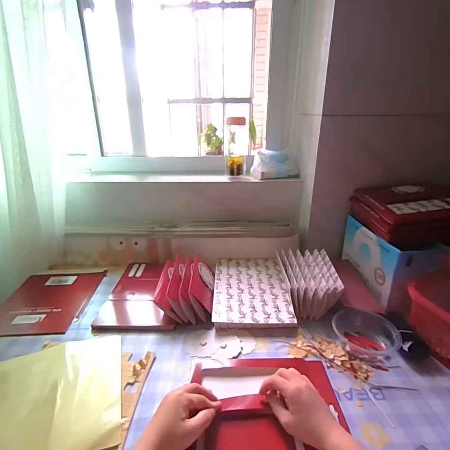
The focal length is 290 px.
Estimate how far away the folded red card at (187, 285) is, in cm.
67.7
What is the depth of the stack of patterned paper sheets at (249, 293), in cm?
71.5
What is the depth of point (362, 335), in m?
0.54
